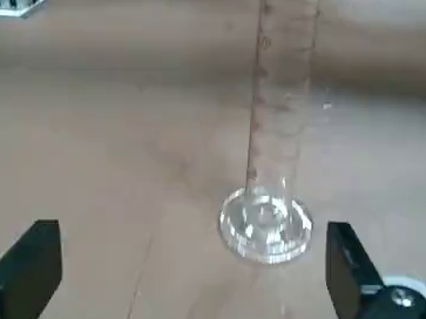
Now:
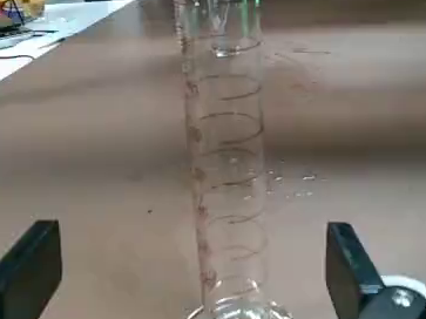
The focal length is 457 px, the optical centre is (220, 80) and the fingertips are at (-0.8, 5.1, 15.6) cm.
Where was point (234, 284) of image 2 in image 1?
[268, 179]
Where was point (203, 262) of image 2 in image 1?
[250, 161]
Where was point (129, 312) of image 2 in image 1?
[184, 189]
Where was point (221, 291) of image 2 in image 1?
[258, 183]
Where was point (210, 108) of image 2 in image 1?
[276, 41]
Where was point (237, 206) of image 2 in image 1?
[284, 126]
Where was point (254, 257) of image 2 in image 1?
[287, 163]
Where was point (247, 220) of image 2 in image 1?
[289, 137]
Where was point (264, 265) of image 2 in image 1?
[294, 169]
